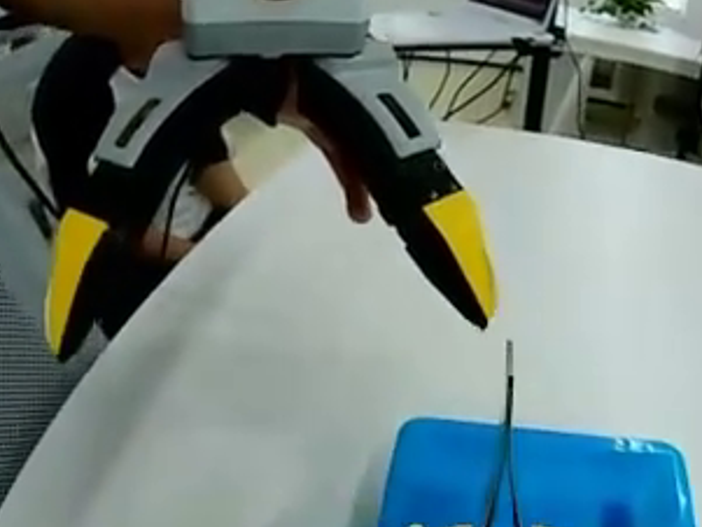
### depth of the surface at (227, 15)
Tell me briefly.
Its depth is about 6.7 inches.

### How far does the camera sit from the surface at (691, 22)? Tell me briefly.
The depth is 116.3 inches.

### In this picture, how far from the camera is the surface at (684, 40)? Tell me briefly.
Estimated at 87.0 inches.

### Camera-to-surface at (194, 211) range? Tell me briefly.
Maybe 35.8 inches.

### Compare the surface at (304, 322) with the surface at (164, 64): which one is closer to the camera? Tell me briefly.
It looks like the surface at (164, 64) is nearer.

